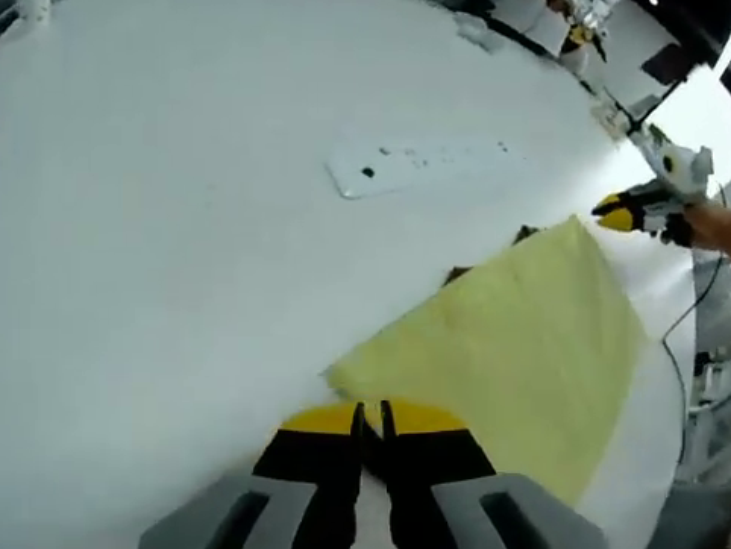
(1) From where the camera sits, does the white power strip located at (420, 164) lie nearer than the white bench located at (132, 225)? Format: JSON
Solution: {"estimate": false}
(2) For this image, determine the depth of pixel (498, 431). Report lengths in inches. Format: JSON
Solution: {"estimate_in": 7.3}
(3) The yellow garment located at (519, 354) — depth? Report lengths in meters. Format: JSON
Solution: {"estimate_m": 0.220}
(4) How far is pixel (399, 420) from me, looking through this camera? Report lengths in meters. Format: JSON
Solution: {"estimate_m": 0.091}
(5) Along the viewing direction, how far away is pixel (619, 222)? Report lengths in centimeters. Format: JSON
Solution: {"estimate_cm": 30.9}
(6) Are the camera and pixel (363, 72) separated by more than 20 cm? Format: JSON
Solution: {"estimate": true}
